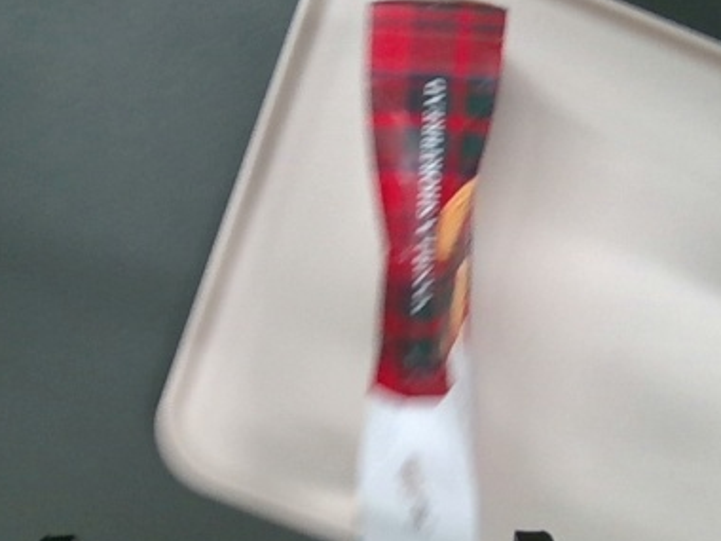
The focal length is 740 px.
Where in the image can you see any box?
(435,217)
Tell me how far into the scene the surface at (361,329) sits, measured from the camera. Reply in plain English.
The camera sees the surface at (361,329) at a depth of 33.9 cm.
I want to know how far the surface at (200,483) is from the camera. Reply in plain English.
The z-distance from the camera to the surface at (200,483) is 35.7 cm.
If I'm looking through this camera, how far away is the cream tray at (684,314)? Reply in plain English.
Judging by eye, the cream tray at (684,314) is 33.1 cm from the camera.
